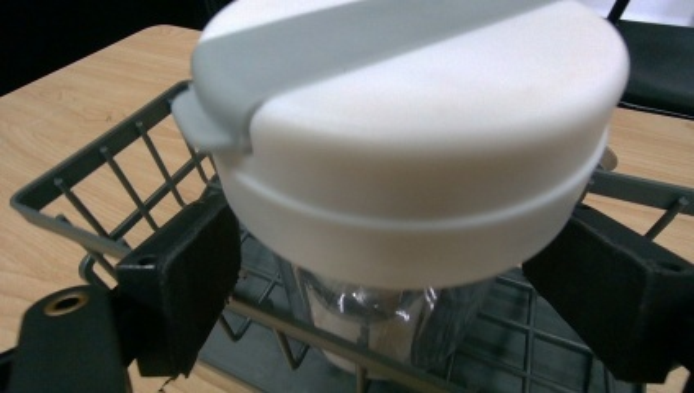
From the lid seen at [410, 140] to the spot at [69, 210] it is 30.2 centimetres.
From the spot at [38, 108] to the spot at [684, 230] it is 55.8 centimetres.
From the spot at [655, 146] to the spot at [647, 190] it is 23.2 centimetres.
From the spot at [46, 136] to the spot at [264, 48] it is 37.7 centimetres.
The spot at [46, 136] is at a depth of 32.4 centimetres.
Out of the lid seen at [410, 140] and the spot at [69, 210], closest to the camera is the lid seen at [410, 140].
